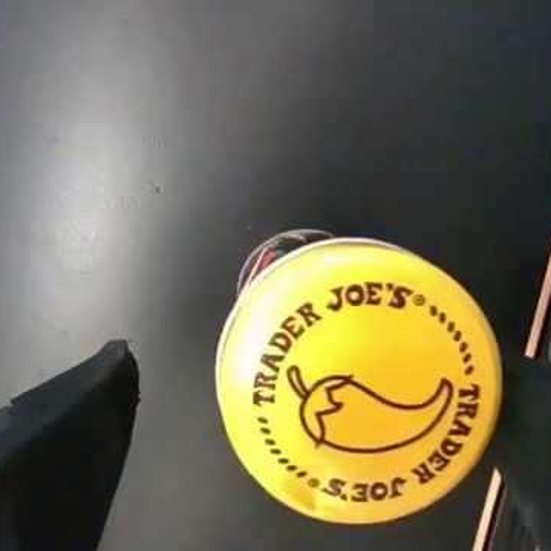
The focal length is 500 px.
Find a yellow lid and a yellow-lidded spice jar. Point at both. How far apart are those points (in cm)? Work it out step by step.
Yellow lid: pixel (493, 406), depth ≈ 8.2 cm
Yellow-lidded spice jar: pixel (357, 389), depth ≈ 7.9 cm
Offset in the image plane ≈ 2.4 cm
Depth offset = 8.2 − 7.9 = 0.3 cm
Distance = √(offset in the image plane² + depth offset²) = √(2.4² + 0.3²) = 2.4 cm
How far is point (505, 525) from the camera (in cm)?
20.8
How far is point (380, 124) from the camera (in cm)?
18.5
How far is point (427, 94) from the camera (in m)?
0.183
